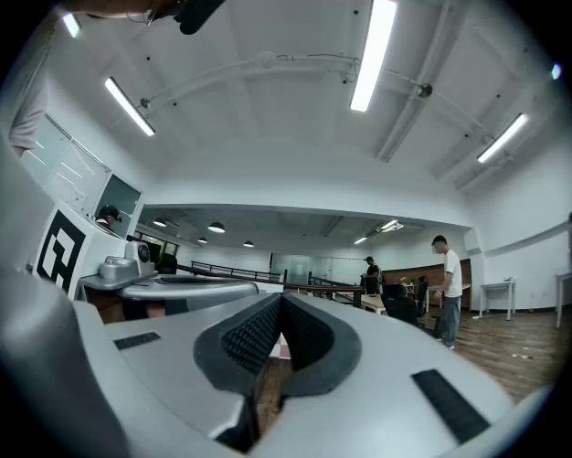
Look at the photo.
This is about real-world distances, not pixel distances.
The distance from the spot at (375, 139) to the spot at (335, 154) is 0.86 m.
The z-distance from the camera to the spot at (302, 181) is 2.28 m.
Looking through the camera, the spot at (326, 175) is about 2.29 m away.
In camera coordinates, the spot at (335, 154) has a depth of 2.41 m.
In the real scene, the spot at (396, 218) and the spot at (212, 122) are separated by 4.03 m, point to point.
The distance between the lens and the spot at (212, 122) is 2.23 m.
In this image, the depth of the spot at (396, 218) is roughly 2.04 m.
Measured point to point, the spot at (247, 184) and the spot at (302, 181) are 0.99 m apart.
